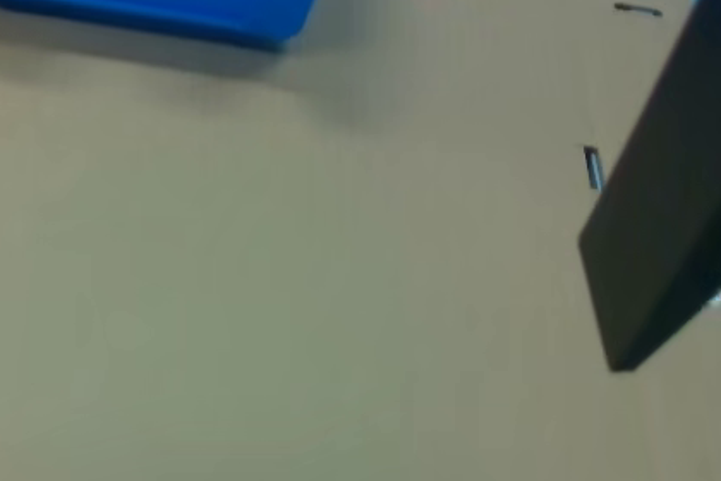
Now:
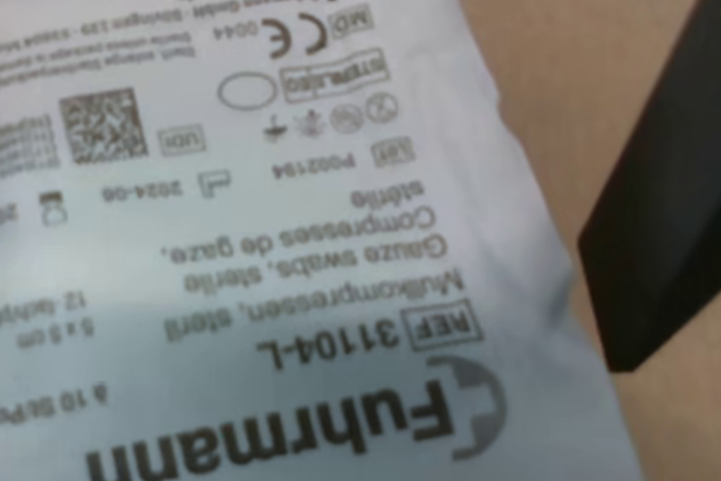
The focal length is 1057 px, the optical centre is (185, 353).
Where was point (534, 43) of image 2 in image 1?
out of view
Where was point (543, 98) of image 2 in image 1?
out of view
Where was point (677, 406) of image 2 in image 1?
out of view
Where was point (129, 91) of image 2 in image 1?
out of view
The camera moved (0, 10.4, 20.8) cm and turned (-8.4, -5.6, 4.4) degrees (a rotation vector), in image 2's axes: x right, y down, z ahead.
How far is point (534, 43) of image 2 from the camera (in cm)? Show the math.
In image 1: out of view, so can't triangulate
Estimated depth ≈ 15.3 cm
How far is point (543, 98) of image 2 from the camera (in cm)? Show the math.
In image 1: out of view, so can't triangulate
Estimated depth ≈ 14.9 cm
